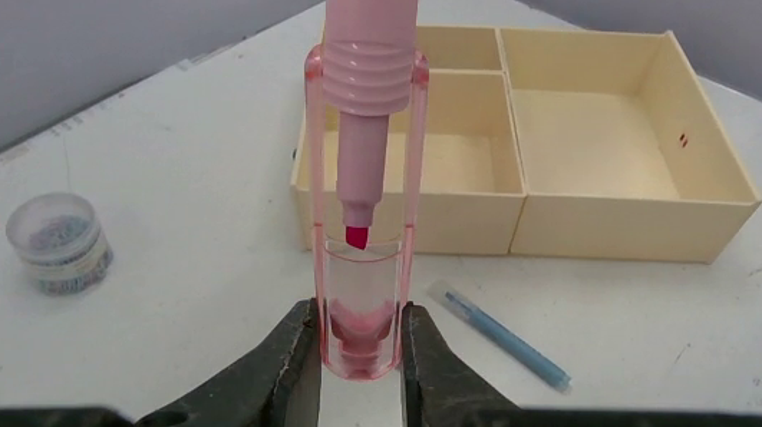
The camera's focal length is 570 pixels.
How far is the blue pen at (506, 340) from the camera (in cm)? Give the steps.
Actual size ≈ 12.2 cm
Opposite edges: (432, 285), (569, 387)
Apparent size = √((569 - 432)² + (387 - 285)²) = 171 px
Distance from the camera = focal length · actual size / apparent size = 570 · 12.2 / 171 = 40.7 cm
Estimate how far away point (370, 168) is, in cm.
12.3
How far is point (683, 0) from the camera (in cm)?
63.5
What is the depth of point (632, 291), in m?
0.436
